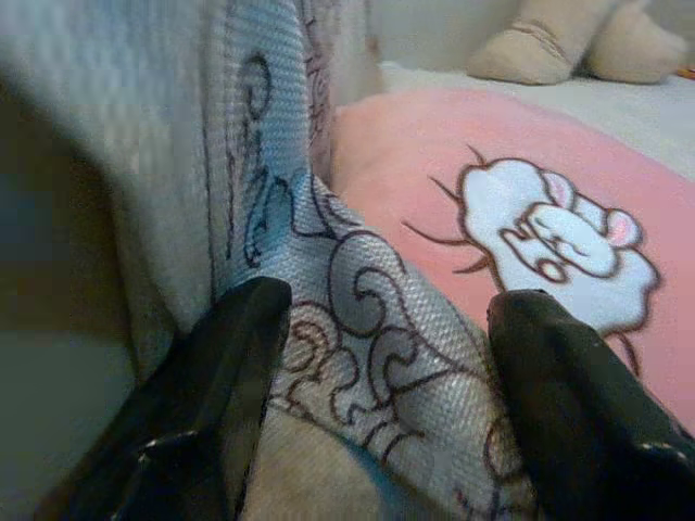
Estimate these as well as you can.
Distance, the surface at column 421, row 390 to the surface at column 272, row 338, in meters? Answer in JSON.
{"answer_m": 0.032}

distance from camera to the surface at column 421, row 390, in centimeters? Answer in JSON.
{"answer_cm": 8.8}

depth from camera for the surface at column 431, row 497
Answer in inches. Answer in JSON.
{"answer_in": 3.2}

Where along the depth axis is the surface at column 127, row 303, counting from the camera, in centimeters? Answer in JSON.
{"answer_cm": 6.8}

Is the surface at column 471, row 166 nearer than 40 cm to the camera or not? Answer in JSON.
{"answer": true}

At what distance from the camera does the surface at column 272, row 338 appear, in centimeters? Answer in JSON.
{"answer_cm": 9.0}

